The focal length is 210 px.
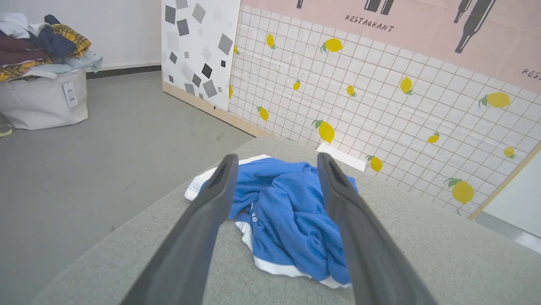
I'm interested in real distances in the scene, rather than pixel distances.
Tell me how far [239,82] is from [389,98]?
701 mm

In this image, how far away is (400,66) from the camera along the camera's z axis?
737 mm

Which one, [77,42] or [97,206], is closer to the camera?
[97,206]

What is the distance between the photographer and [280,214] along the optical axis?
0.230 metres

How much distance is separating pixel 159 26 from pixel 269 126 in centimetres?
125.8

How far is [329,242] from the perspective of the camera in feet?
0.728

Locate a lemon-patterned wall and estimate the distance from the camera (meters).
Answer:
(380, 97), 0.806 meters

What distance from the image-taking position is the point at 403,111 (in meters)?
0.785

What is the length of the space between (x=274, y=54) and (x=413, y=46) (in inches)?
21.16

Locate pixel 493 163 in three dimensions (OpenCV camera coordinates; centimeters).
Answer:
(81.6, 7.2, 70.3)

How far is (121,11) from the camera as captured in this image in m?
1.324

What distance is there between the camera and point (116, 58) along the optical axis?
56.97 inches

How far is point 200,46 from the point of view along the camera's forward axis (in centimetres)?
110.3

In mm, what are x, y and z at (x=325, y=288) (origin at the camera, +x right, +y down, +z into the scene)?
(62, 157, 219)

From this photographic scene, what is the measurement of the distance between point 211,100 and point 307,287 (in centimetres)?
115.5

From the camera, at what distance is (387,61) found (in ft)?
2.462

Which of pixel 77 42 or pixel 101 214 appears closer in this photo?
pixel 101 214

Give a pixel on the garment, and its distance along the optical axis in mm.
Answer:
[287, 216], 228 mm

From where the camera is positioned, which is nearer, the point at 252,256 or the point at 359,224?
the point at 359,224
